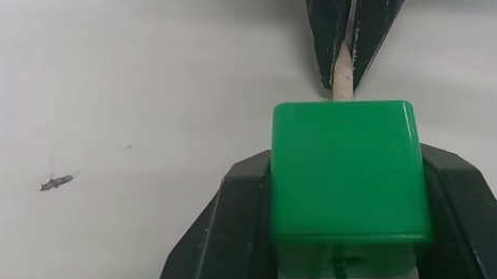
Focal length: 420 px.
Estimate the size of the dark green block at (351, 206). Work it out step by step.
True span ≈ 3.5 cm
Opposite edges: (351, 103), (351, 275)
Span in pixels = 275 - 103 = 172 px
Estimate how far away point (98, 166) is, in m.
0.11
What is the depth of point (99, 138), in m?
0.11
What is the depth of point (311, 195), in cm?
7.4
